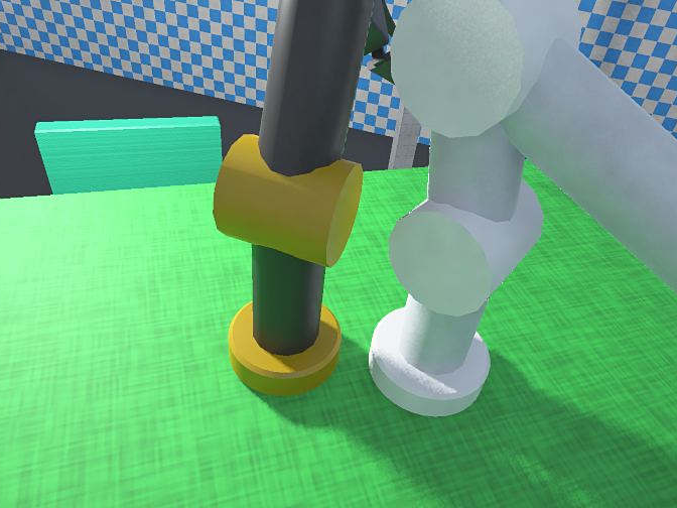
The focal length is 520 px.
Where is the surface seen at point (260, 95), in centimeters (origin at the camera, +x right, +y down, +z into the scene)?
(-40.8, -83.3, 274.4)

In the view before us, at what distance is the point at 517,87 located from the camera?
0.958 ft

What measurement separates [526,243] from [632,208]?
101 millimetres

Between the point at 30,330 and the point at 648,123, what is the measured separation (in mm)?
565

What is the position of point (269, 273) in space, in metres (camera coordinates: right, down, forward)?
(-0.056, 0.016, 0.427)

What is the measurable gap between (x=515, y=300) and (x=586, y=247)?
0.604 feet

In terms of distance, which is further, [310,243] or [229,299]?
[229,299]

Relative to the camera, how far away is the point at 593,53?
2190 mm

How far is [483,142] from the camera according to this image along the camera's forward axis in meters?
0.343

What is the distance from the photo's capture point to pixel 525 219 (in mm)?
404

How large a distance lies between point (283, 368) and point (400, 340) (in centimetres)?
11.5

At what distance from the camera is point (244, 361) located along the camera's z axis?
48.3 centimetres

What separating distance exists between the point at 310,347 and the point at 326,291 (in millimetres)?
120

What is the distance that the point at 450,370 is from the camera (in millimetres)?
488

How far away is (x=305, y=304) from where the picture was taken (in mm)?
452

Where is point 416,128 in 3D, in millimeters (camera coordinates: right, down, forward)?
(227, -363, 1492)

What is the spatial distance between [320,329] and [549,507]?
0.258 metres

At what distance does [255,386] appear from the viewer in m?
0.491

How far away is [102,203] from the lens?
2.293ft

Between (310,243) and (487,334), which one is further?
(487,334)
